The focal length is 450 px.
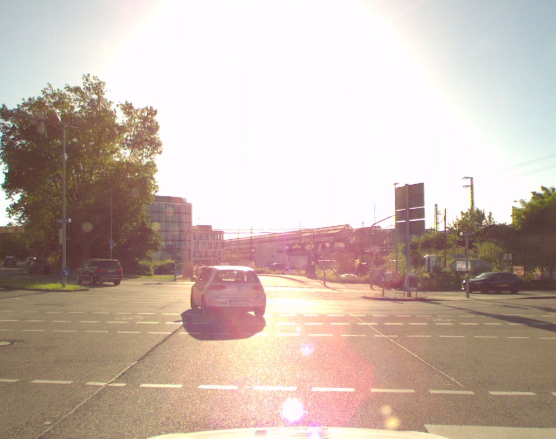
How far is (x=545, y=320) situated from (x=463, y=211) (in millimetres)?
65683

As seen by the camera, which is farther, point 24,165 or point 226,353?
point 24,165

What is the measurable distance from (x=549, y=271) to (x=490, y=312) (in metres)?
30.3

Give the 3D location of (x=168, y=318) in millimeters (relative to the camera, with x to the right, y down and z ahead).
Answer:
(-2954, 2670, 12104)

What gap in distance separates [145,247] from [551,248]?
43.5m

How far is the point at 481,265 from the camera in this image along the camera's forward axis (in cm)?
3992

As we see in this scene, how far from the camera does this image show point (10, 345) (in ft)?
26.5

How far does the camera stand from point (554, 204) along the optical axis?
44.4 meters

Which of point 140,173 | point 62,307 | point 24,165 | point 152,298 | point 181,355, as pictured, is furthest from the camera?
point 140,173

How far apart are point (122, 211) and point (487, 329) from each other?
4865cm

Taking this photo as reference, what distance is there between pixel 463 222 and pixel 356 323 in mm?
59195

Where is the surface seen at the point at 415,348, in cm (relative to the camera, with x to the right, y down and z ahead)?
(246, 228, 788)

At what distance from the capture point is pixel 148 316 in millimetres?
12497

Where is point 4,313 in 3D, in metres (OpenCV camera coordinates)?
(-8.02, 2.75, 13.24)

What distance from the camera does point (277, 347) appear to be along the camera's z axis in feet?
25.8

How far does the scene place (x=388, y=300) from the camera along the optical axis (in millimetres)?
20187

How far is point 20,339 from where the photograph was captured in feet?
28.2

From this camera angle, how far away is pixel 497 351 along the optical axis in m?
7.54

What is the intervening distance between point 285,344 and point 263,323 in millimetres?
2946

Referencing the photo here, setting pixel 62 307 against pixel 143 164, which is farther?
pixel 143 164

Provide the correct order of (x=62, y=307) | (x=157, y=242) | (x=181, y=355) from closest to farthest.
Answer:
(x=181, y=355) → (x=62, y=307) → (x=157, y=242)

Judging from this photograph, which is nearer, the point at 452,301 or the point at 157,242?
the point at 452,301

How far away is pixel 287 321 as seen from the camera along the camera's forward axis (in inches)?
458
